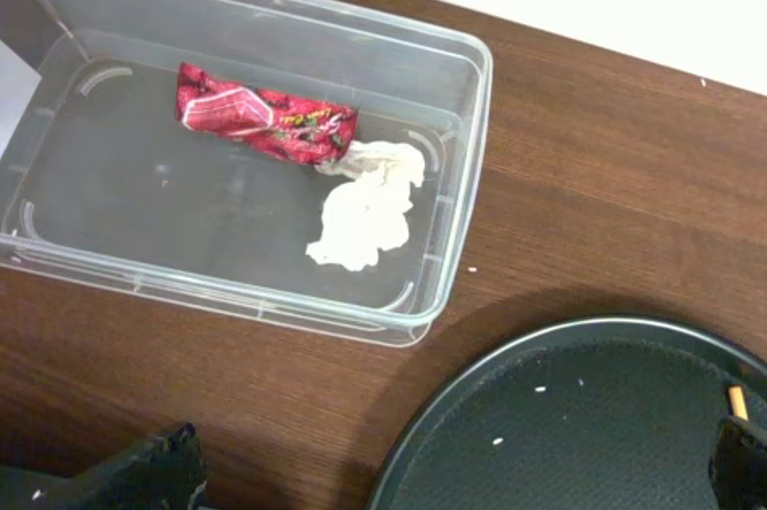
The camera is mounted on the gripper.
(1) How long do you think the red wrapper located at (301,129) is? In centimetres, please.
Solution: Approx. 13.3 cm
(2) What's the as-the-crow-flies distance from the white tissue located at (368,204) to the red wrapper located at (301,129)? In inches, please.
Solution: Approx. 3.1 in
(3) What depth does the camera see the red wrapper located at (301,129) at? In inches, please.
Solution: Approx. 15.0 in
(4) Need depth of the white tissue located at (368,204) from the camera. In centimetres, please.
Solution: Approx. 36.2 cm
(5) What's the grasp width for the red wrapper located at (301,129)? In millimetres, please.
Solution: Approx. 44 mm
